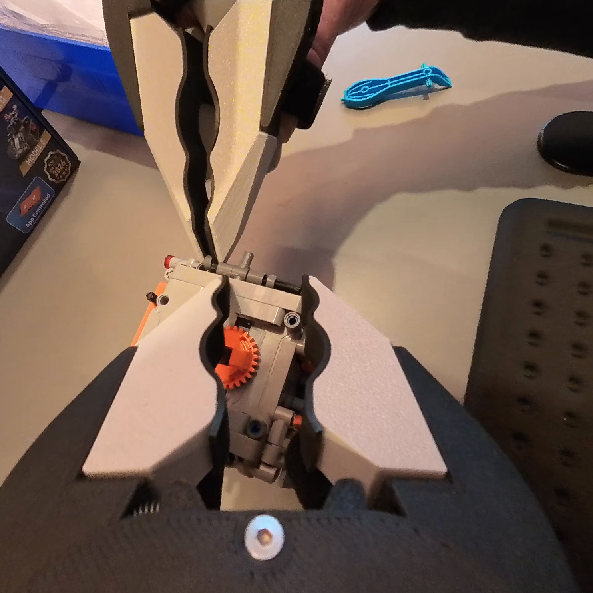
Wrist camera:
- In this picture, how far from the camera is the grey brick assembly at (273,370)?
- About 140 mm
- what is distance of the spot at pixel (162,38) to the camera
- About 130 mm
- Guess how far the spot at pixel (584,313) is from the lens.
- About 223 mm
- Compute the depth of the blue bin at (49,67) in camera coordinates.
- About 282 mm
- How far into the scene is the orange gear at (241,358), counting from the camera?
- About 138 mm
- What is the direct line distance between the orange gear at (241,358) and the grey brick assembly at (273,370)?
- About 15 mm
